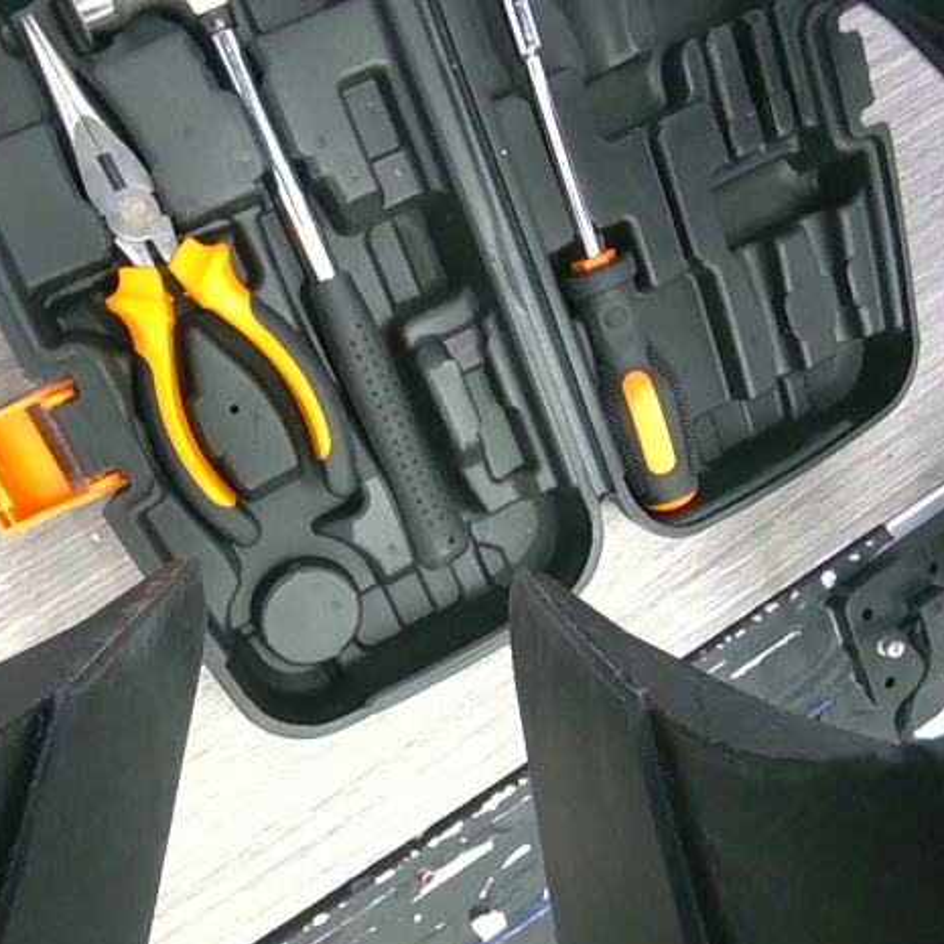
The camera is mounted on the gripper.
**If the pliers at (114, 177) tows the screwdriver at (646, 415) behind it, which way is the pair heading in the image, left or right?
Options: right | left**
left

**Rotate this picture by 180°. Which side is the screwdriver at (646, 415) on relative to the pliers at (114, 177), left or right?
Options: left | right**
left

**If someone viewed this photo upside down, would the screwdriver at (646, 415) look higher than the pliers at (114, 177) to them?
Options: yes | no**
yes

